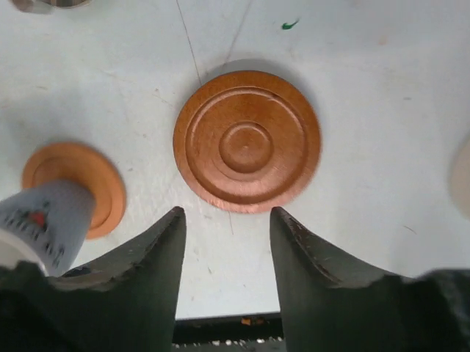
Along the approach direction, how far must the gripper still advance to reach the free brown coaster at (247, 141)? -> Around 3.5in
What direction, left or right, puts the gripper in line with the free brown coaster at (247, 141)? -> Right
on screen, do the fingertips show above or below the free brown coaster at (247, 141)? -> Below
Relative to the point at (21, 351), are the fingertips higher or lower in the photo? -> Higher
